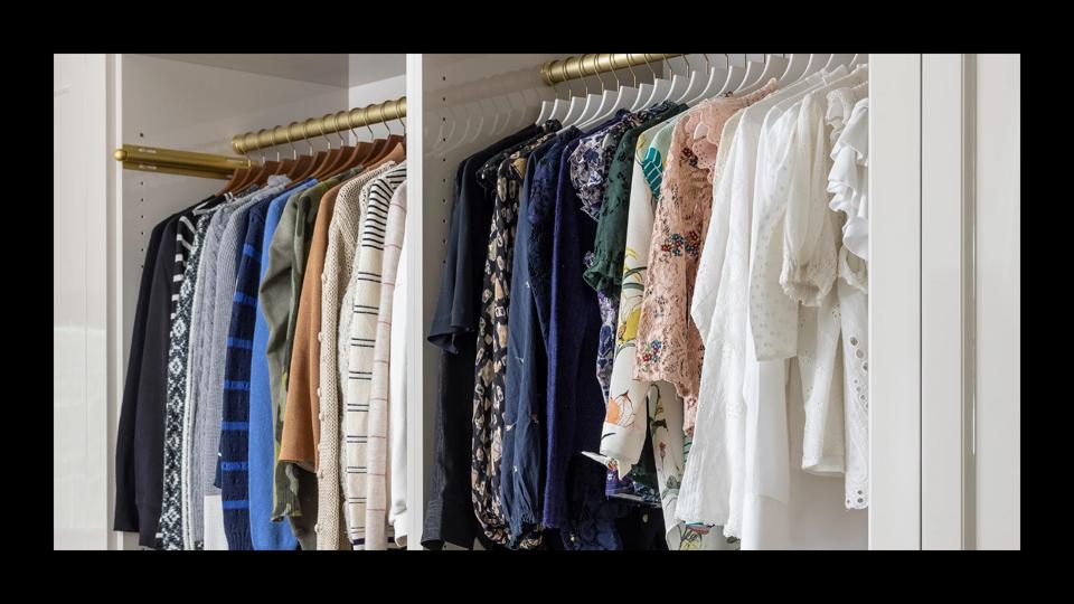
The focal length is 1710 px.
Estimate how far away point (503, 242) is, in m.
2.753
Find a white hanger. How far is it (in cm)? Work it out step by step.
Location: (619, 100)
Edge pixels: (585, 128), (633, 68)
Size in the image = sqrt((633 - 585)^2 + (128 - 68)^2) = 77 px
True size ≈ 12.6 cm
Depth = focal length * true size / size in the image = 1710 * 12.6 / 77 = 279.8 cm
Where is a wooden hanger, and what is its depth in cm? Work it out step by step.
Location: (341, 151)
Edge pixels: (336, 173), (337, 114)
Size in the image = sqrt((337 - 336)^2 + (173 - 114)^2) = 59 px
True size ≈ 11.5 cm
Depth = focal length * true size / size in the image = 1710 * 11.5 / 59 = 333.3 cm
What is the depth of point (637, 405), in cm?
252.4
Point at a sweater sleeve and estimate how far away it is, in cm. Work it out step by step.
Location: (154, 394)
Edge pixels: (145, 546), (172, 217)
Size in the image = sqrt((172 - 145)^2 + (546 - 217)^2) = 330 px
True size ≈ 63.3 cm
Depth = focal length * true size / size in the image = 1710 * 63.3 / 330 = 328.0 cm
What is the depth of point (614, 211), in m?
2.584
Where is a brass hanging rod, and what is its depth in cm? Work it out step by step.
Location: (319, 125)
Edge pixels: (232, 145), (404, 107)
Size in the image = sqrt((404 - 232)^2 + (145 - 107)^2) = 176 px
True size ≈ 34.9 cm
Depth = focal length * true size / size in the image = 1710 * 34.9 / 176 = 339.1 cm
